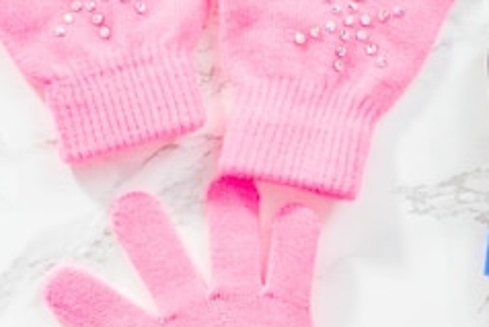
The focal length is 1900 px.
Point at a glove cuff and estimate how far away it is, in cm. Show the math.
Pixel: (298, 136)
Opposite edges: (227, 128), (370, 144)
Span in pixels = √((370 - 227)² + (144 - 128)²) = 144 px
True span ≈ 6.7 cm
Distance = focal length × true span / span in pixels = 1900 × 6.7 / 144 = 88.4 cm
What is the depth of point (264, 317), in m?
0.881
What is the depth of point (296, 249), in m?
0.880
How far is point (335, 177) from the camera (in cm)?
87.7
